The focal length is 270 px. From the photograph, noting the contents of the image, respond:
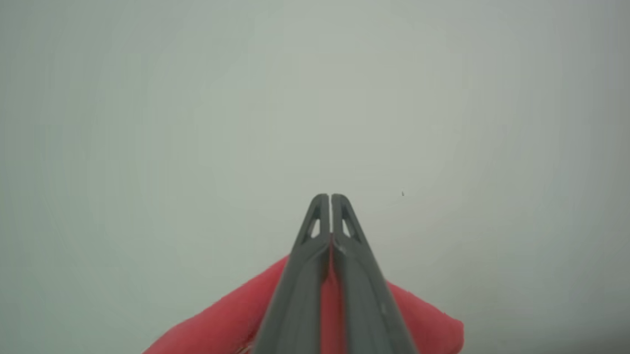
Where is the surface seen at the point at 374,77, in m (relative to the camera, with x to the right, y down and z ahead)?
(0.080, -0.135, 0.364)

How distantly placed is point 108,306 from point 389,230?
1.628 ft

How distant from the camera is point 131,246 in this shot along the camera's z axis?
415 mm

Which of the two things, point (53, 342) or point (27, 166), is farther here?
point (53, 342)

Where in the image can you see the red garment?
[208,338]

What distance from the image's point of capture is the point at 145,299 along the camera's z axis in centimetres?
43.6

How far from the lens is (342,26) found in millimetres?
354

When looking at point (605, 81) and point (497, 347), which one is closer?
point (605, 81)

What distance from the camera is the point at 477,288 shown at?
16.69 inches

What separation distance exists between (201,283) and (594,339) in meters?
0.73

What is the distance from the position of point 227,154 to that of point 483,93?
14.49 inches

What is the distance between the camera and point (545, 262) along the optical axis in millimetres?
413

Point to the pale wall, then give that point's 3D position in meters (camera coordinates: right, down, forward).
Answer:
(320,94), at (0.007, -0.113, 0.369)

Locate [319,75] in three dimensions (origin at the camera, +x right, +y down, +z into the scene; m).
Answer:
(0.007, -0.136, 0.365)

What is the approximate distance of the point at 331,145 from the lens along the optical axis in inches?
15.00

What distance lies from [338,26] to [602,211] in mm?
500

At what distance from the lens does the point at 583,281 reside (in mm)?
420

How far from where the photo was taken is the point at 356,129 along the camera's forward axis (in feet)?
1.24

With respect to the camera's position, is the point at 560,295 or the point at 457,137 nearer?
the point at 457,137
